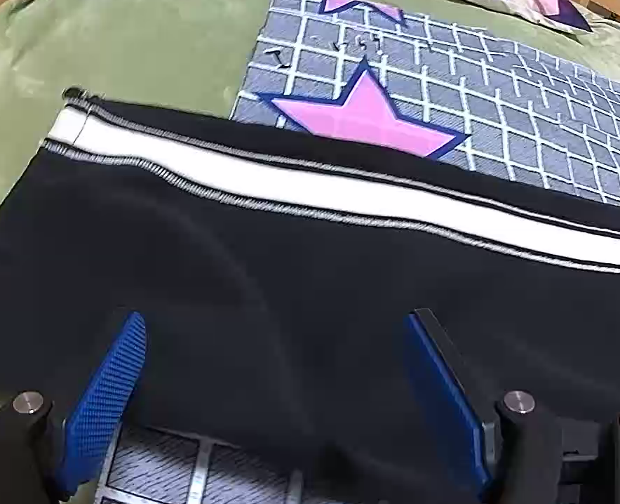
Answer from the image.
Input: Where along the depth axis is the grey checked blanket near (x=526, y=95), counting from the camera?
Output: around 44 centimetres
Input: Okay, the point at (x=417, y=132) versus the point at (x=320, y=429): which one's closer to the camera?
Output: the point at (x=320, y=429)
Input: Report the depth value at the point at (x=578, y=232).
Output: around 31 centimetres
